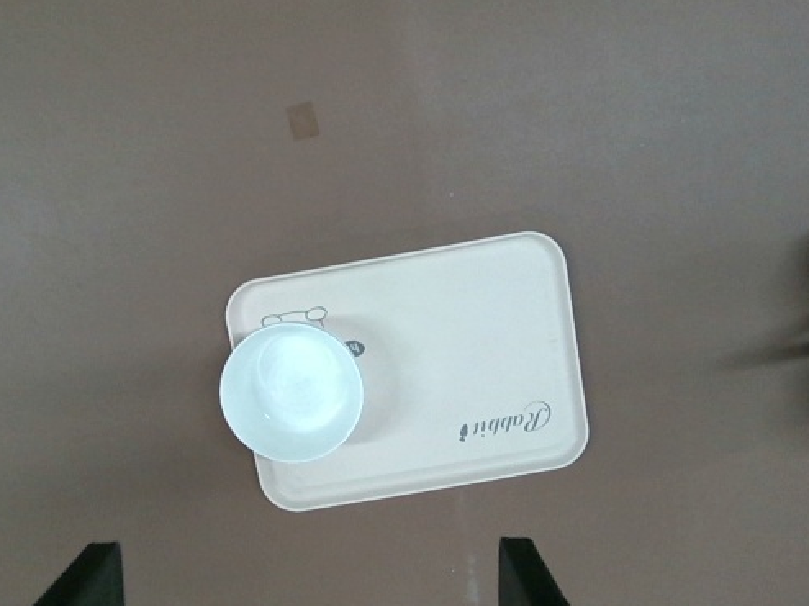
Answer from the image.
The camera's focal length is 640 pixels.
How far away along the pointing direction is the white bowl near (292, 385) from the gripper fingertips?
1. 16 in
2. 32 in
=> 1. 16 in
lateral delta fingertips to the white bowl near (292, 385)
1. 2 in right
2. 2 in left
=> 2. 2 in left
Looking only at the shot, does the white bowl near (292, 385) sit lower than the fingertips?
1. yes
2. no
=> 2. no
